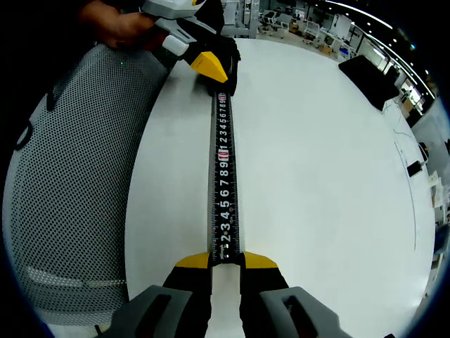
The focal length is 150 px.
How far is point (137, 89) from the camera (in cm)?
18.7
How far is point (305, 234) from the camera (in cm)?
12.8
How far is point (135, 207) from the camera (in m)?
0.137
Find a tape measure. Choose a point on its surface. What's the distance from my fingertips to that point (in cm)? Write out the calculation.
Where the fingertips would meet: pixel (230, 246), depth: about 12.5 cm
Tape measure: pixel (226, 251), depth: about 10.5 cm
Ahead = object depth - fingertip depth = 10.5 - 12.5 = -2.0 cm
Right of the fingertips: about -0.4 cm
Down from the fingertips: about -0.5 cm
Straight-line distance = sqrt(ahead^2 + right^2 + down^2) = sqrt((-2.0)^2 + (-0.4)^2 + (-0.5)^2) = 2.1 cm
